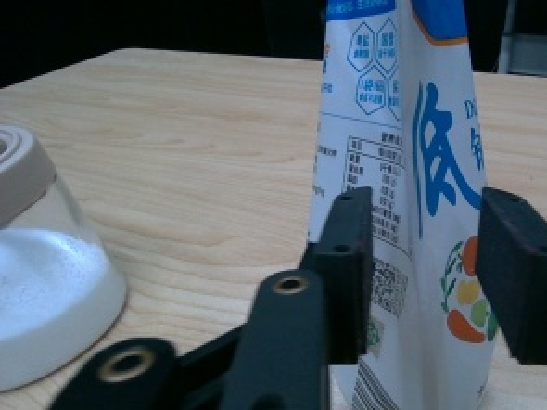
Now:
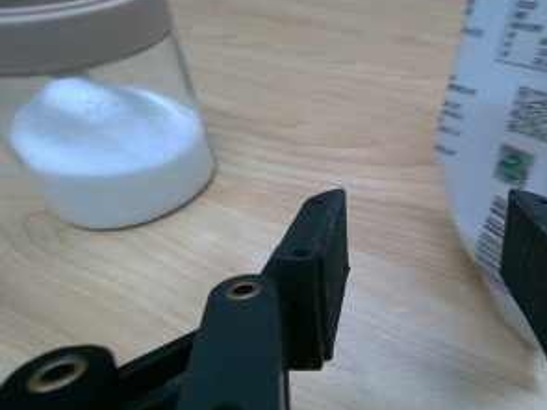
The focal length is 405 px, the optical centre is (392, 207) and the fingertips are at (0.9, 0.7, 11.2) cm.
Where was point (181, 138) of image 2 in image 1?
[81, 282]
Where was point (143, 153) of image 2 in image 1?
[35, 311]
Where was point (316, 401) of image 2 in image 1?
out of view
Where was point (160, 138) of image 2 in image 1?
[56, 289]
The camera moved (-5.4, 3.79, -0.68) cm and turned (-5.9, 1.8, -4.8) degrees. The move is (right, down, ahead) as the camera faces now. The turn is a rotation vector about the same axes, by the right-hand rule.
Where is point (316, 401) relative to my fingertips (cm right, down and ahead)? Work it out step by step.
Same point in image 1: out of view, so can't triangulate
Depth ≈ 13.1 cm
Right of the camera = (x - centre x) × depth / focal length = (316 - 392) × 13.1 / 405 = -2.5 cm
Down from the camera = (y - centre y) × depth / focal length = (401 - 207) × 13.1 / 405 = 6.3 cm
Offset = (right, down, depth) - fingertips = (-2.5, 6.3, 13.1) - (0.9, 0.7, 11.2) = (-3.4, 5.6, 1.9) cm
Between the fingers? no
